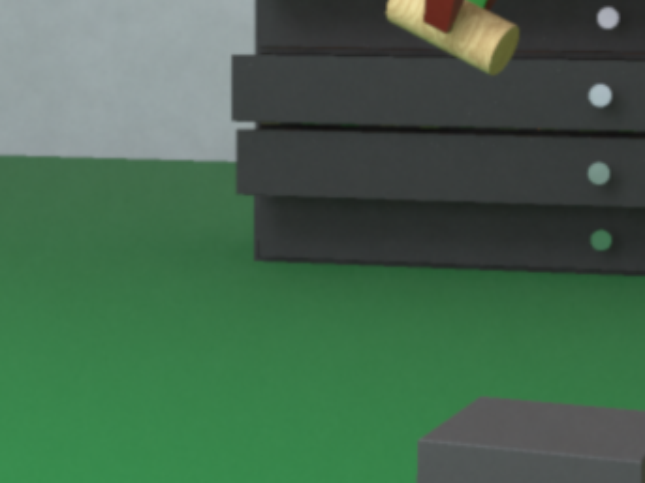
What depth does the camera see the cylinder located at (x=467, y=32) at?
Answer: 1.00 metres
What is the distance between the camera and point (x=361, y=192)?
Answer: 1.85 metres
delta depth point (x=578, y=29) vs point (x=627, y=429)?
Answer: 1.16 metres
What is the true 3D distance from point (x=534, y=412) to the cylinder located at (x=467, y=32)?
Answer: 0.33 metres
